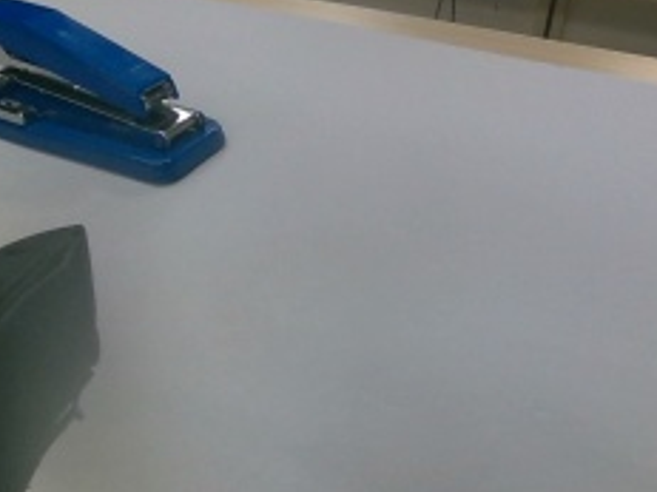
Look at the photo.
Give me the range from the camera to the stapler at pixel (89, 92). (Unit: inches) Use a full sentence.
Looking through the camera, the stapler at pixel (89, 92) is about 11.1 inches away.
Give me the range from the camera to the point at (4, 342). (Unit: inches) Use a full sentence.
Looking through the camera, the point at (4, 342) is about 2.7 inches away.
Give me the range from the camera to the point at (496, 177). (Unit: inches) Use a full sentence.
Looking through the camera, the point at (496, 177) is about 10.9 inches away.
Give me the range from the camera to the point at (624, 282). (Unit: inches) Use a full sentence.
Looking through the camera, the point at (624, 282) is about 8.7 inches away.
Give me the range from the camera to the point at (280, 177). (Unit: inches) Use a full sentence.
Looking through the camera, the point at (280, 177) is about 10.9 inches away.
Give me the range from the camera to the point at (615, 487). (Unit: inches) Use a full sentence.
Looking through the camera, the point at (615, 487) is about 6.4 inches away.
